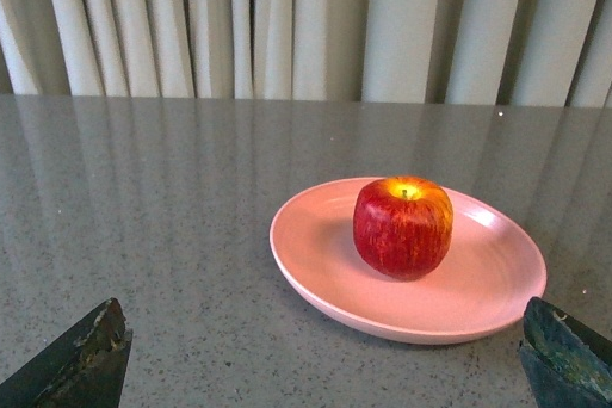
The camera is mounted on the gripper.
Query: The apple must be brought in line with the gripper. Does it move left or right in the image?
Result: left
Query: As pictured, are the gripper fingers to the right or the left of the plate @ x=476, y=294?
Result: left
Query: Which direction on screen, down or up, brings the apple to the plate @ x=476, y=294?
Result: down
